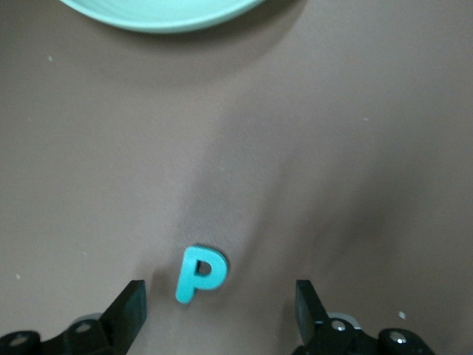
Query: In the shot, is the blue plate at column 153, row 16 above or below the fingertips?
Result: above
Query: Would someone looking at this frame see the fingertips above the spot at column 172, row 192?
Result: no
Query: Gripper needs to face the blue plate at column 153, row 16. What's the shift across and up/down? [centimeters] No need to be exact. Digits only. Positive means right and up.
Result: -4, +16
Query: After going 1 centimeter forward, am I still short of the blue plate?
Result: yes
